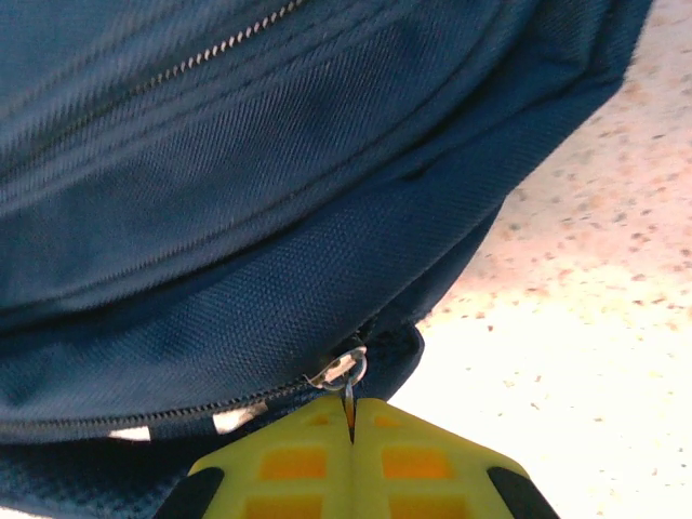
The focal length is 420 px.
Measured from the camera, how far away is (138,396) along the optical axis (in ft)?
0.322

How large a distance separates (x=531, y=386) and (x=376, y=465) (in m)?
0.102

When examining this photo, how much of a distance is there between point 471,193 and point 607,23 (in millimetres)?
64

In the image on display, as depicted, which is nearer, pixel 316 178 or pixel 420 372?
pixel 316 178

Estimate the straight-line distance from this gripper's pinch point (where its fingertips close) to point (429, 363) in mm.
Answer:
64

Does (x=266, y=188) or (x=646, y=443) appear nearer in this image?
(x=266, y=188)

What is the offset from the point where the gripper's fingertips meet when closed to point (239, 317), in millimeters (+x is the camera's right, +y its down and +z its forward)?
(-26, -23, 2)

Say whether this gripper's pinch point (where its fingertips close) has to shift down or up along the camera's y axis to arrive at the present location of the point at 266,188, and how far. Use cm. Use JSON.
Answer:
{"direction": "up", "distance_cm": 5.3}

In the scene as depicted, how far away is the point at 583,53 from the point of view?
0.117 meters

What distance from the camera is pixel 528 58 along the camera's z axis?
11.6 cm

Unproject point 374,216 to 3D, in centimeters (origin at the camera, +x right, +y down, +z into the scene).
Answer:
(0.6, -1.1, 9.8)

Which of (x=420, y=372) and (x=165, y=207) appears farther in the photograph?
(x=420, y=372)

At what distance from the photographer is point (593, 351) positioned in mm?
141

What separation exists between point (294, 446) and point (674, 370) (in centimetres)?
13.4

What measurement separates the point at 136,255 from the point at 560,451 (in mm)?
151

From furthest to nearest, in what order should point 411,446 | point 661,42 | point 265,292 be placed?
point 661,42
point 265,292
point 411,446

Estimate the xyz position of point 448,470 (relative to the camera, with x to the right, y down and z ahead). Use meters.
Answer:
(0.015, 0.031, 0.063)

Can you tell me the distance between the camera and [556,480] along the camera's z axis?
0.150 metres

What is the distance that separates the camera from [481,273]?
0.469 ft

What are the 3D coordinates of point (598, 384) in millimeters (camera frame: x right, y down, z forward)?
(85, 41, 142)

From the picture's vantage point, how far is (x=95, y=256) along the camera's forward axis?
107 mm

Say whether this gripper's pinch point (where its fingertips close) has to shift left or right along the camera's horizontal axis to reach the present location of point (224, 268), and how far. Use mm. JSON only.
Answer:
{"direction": "left", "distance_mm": 32}

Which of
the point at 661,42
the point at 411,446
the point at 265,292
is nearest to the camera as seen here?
the point at 411,446

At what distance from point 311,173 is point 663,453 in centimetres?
15.0

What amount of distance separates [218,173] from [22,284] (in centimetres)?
6.1

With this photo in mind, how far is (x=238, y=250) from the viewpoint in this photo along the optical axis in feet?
0.344

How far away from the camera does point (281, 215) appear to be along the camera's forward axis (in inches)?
4.11
